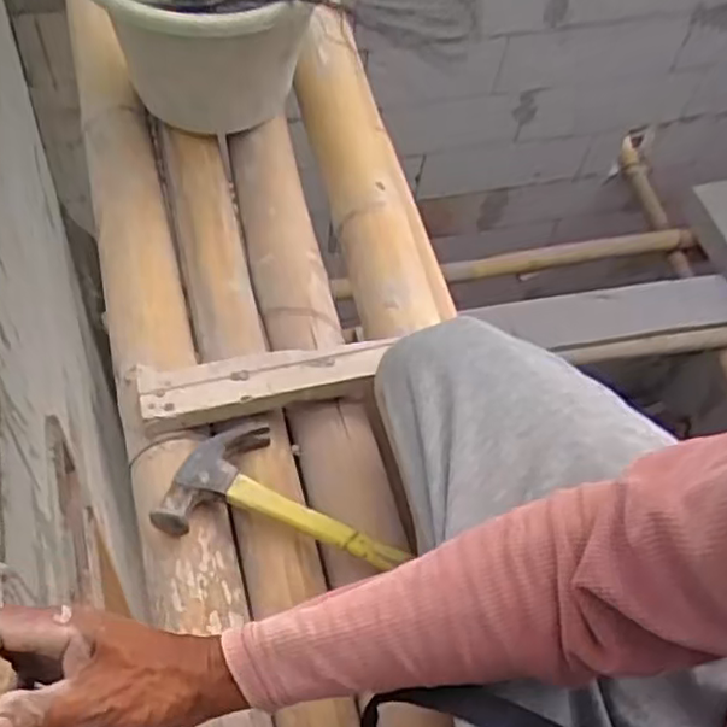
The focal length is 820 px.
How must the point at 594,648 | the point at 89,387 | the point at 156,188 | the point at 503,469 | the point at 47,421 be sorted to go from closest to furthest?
the point at 594,648 < the point at 503,469 < the point at 156,188 < the point at 47,421 < the point at 89,387

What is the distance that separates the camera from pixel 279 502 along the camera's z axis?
61.7 centimetres

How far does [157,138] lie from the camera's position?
0.865 metres

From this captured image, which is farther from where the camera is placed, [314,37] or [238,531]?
[314,37]

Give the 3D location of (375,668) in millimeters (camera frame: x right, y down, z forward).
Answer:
(6, 163, 424)

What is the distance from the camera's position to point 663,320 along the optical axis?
2.586m

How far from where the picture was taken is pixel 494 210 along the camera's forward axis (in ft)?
9.429

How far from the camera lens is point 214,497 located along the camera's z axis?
24.47 inches

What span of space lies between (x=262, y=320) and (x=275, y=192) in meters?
0.147

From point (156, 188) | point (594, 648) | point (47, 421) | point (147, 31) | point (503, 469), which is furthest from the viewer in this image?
point (47, 421)

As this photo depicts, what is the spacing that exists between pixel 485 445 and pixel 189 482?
0.758 ft

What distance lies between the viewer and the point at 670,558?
36.2cm

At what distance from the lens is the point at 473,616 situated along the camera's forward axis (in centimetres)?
41.9

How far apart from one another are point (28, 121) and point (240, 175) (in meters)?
1.475

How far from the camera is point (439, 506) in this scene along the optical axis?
1.700 feet

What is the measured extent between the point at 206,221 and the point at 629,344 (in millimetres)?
1810

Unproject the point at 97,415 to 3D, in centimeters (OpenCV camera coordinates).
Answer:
(-62.1, 12.2, 185.6)

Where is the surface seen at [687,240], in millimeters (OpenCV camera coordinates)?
(990, -363, 2747)

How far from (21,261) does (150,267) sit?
100.6 cm

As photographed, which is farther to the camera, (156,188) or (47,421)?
(47,421)

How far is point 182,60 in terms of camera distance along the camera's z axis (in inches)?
29.49

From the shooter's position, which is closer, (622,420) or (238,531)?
(622,420)

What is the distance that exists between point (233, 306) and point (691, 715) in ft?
1.614
